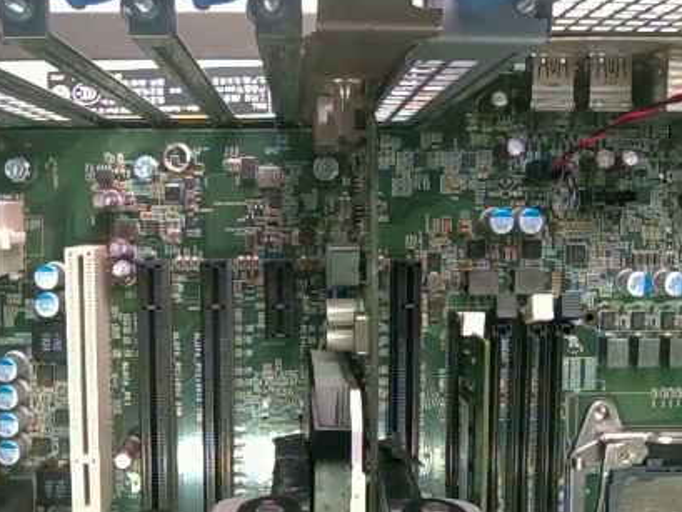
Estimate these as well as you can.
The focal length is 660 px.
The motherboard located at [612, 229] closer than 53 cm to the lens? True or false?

true

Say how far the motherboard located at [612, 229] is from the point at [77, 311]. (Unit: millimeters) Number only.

175

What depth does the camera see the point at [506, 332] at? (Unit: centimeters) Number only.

21.1

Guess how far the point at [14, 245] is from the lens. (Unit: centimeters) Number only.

19.9

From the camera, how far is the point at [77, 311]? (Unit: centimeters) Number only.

20.2

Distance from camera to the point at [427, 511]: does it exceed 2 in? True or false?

true

